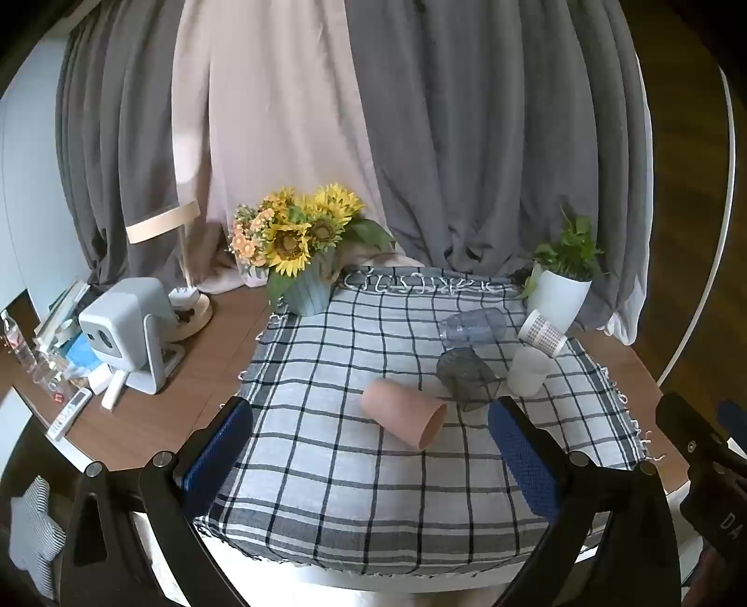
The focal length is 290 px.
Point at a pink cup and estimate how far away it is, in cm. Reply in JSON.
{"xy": [413, 416], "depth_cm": 33.6}
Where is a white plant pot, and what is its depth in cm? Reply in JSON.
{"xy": [559, 298], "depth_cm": 49.0}
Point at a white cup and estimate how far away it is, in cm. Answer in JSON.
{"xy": [530, 365], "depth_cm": 40.4}
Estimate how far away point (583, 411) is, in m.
0.380
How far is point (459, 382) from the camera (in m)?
0.413
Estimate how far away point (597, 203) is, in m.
0.457
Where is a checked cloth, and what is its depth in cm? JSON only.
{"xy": [322, 487], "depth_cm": 31.3}
